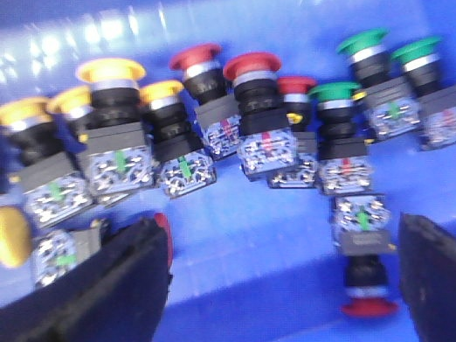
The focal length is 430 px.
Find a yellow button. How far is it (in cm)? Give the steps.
Pixel: (14, 227)
Edge pixels: (15, 207), (15, 267)
Size in the image = 267 - 207 = 60 px
Physical size ~ 3.6 cm
Distance = focal length * physical size / size in the image = 430 * 3.6 / 60 = 25.8 cm
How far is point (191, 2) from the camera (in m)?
0.32
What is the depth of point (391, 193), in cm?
32.1
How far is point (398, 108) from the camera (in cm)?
30.0
